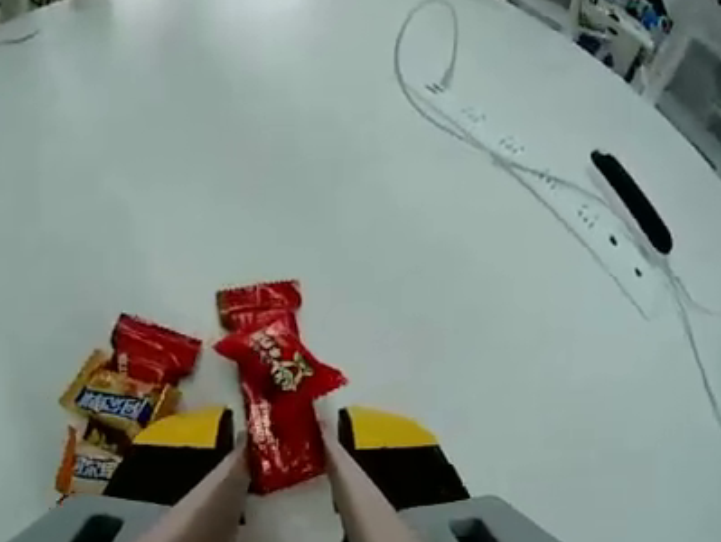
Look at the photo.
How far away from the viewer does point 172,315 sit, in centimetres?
14.9 cm

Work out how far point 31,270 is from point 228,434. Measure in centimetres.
14.3 cm

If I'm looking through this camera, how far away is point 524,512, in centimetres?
13.7 cm

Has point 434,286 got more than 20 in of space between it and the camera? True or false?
False

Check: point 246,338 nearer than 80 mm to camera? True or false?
False

